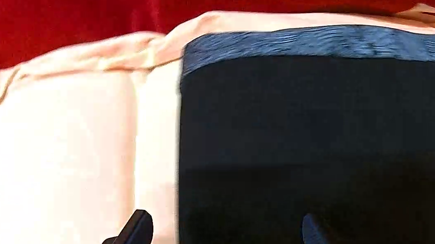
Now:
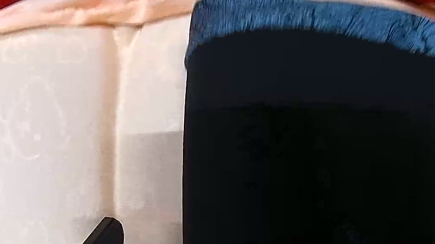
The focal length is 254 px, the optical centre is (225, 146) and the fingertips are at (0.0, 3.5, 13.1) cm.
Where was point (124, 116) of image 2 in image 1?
[141, 139]
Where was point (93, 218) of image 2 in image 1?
[118, 220]
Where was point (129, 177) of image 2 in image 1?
[146, 187]
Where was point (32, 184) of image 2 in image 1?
[68, 195]
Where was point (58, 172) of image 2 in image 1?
[90, 184]
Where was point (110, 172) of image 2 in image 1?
[131, 184]
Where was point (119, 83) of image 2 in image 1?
[137, 114]
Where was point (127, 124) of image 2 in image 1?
[144, 144]
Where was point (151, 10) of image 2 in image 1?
[158, 56]
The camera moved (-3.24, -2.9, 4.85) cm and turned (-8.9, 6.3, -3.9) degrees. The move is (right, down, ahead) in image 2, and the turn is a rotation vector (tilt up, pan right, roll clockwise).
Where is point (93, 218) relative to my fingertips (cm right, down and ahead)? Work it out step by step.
Same point in image 1: (118, 220)
Lens distortion: noticeable, but triangulation still works here
Corrected for the turn = (118, 220) rotated by (8.9, -6.3, 3.9) degrees = (84, 173)
Disparity in y = 173 − 218 = -45 px
Pixels from centre = 173 − 146 = 27 px
Depth = (focal length × move down − pixels from centre × move ahead) ÷ disparity = (254 × (-2.9) − 27 × 4.85) ÷ (-45) = (-736.6 − 130.95) ÷ (-45) = -867.55 ÷ (-45) = 19.3 cm
Right of the camera ≈ -11.6 cm
Down from the camera ≈ 6.4 cm
From the fingertips = (right, down, depth) − fingertips = (-11.6, 6.4, 19.3) − (0.0, 3.5, 13.1) = (-11.6, 2.9, 6.2) cm
Is that point where the fingertips would close? no
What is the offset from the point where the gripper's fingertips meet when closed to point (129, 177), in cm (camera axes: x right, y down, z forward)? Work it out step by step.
Same point in image 1: (146, 187)
Lens distortion: small
Corrected for the turn = (146, 187) rotated by (8.9, -6.3, 3.9) degrees = (114, 141)
Disparity in y = 141 − 177 = -36 px
Pixels from centre = 141 − 146 = -5 px
Depth = (focal length × move down − pixels from centre × move ahead) ÷ disparity = (254 × (-2.9) − (-5) × 4.85) ÷ (-36) = (-736.6 − (-24.25)) ÷ (-36) = -712.35 ÷ (-36) = 19.8 cm
Right of the camera ≈ -7.9 cm
Down from the camera ≈ 2.6 cm
From the fingertips = (right, down, depth) − fingertips = (-7.9, 2.6, 19.8) − (0.0, 3.5, 13.1) = (-7.9, -0.9, 6.7) cm
Is that point where the fingertips would close? no
